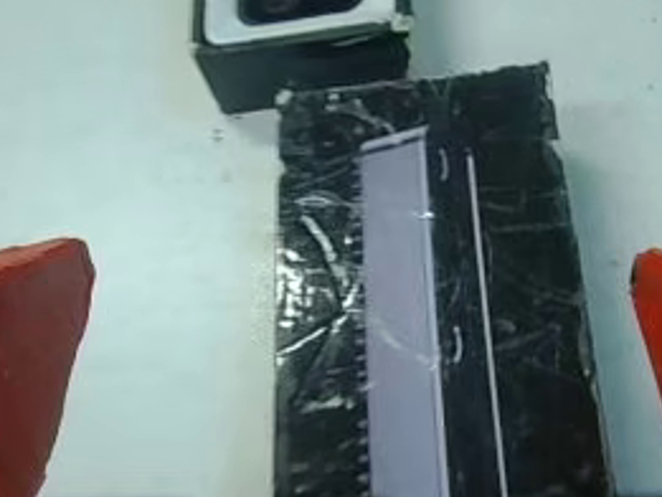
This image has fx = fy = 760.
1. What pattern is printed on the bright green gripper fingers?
The gripper fingers are red, not green, and look plain.
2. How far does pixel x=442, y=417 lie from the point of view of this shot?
Pixel x=442, y=417 sits 12.8 centimeters from the camera.
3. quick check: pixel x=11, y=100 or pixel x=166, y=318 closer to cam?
In this photo, of pixel x=11, y=100 and pixel x=166, y=318, the one closer to the camera is pixel x=166, y=318.
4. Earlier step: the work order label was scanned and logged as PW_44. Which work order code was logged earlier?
PW_44
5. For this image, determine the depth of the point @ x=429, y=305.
The z-distance from the camera to the point @ x=429, y=305 is 13.8 centimeters.
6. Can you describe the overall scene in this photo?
A worn black item with a pale lavender strip down its front lies on a pale surface, with shiny, creased wrapping or tape over it. Behind it is a dark box-like object with a white-framed top, and red gripper fingers show at the left and right edges.
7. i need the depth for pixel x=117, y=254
The distance from the camera to pixel x=117, y=254 is 18.8 centimeters.
